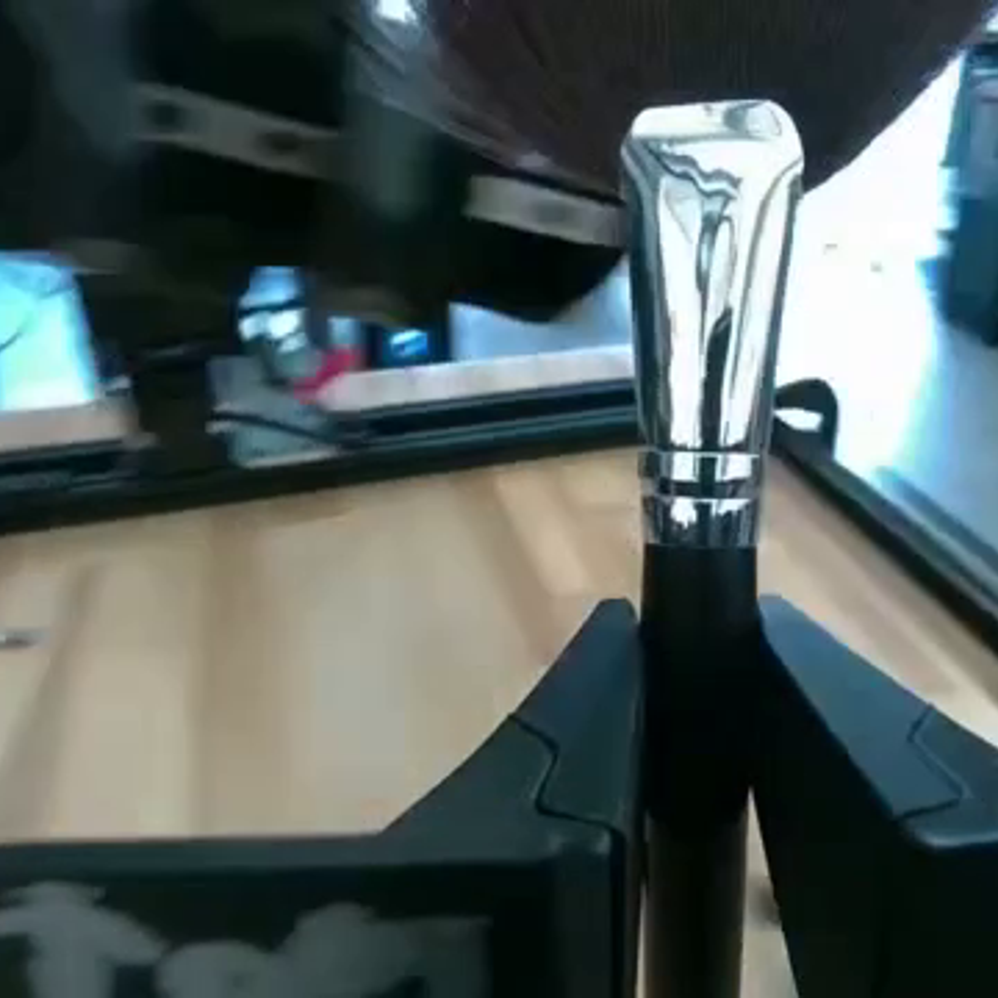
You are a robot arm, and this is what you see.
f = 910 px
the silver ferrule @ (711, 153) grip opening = 0.014 m
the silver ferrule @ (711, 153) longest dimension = 0.042 m
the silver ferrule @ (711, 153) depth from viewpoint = 0.080 m
